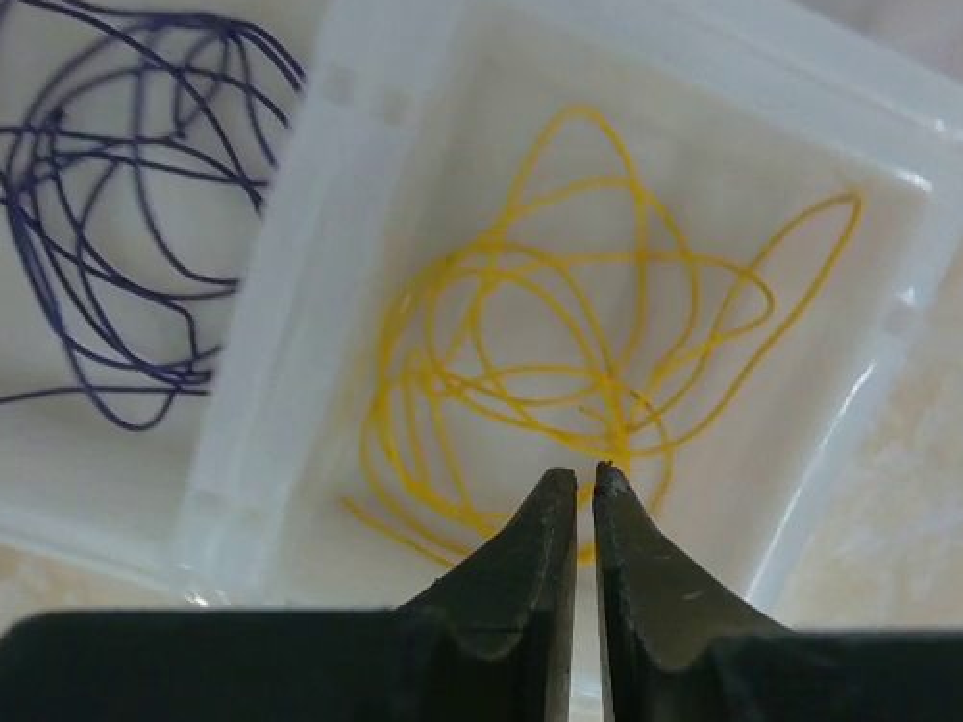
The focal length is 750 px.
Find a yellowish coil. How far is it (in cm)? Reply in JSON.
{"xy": [418, 365], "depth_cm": 22.7}
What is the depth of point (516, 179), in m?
0.215
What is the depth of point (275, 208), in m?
0.143
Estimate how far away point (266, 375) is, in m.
0.151
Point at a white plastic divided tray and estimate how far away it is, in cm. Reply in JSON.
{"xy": [775, 68], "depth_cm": 14.5}
